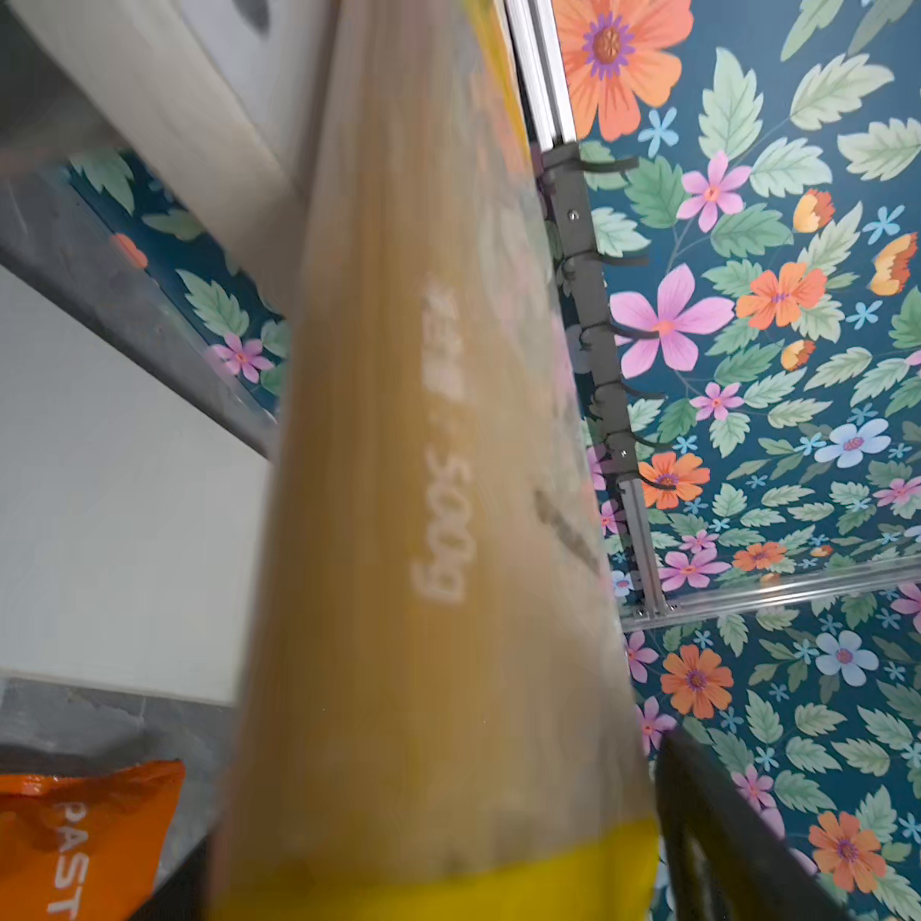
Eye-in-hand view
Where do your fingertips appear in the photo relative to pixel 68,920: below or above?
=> above
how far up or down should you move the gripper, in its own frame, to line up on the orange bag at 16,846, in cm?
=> down by 19.8 centimeters
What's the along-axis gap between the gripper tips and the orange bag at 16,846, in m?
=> 0.098 meters
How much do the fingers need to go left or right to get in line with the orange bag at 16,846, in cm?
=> left by 24.8 centimeters
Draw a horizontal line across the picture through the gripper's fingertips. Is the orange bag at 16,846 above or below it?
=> below
